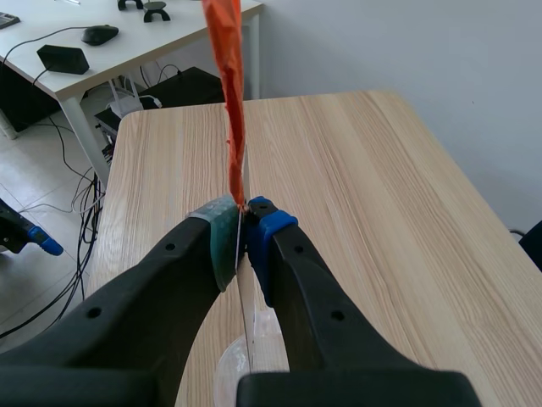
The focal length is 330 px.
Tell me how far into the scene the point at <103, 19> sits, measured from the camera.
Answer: The point at <103, 19> lies at roughly 107.7 cm from the camera.
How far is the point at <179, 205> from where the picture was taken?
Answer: The depth of the point at <179, 205> is 52.4 cm.
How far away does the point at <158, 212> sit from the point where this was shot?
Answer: The camera sees the point at <158, 212> at a depth of 51.3 cm.
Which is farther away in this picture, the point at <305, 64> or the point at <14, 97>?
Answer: Comparing how far the point at <305, 64> and the point at <14, 97> are from the camera, the farther is the point at <14, 97>.
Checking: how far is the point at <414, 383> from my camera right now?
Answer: The z-distance from the camera to the point at <414, 383> is 4.5 cm.
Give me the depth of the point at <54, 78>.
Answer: From where the picture was taken, the point at <54, 78> is about 82.6 cm away.
